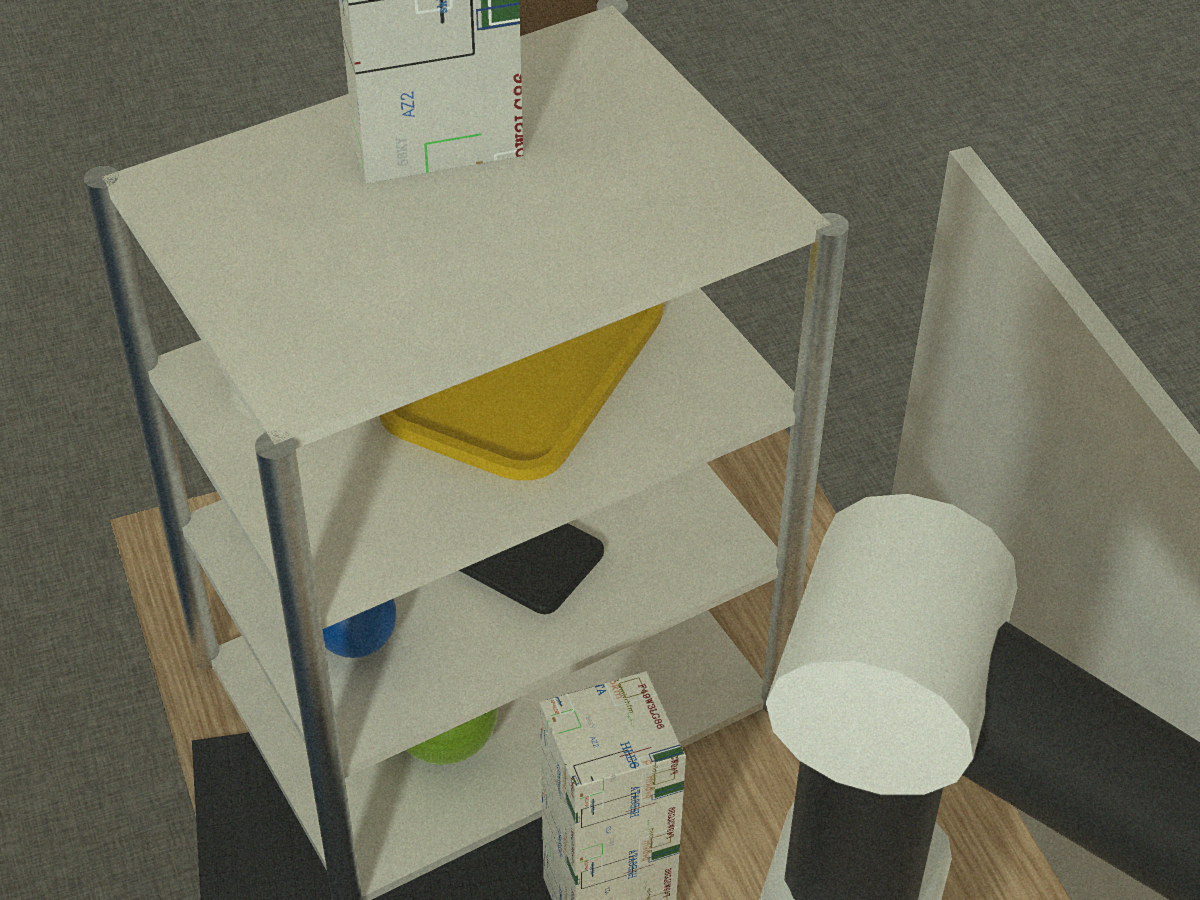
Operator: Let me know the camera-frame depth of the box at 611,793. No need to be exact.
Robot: The camera is 1.3m from the box at 611,793.
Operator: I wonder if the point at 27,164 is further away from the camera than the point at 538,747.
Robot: yes
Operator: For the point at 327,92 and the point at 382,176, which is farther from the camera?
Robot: Farther: the point at 327,92
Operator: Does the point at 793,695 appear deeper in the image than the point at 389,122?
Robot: no
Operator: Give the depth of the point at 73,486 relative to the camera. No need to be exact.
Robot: The point at 73,486 sits about 2.6m away.
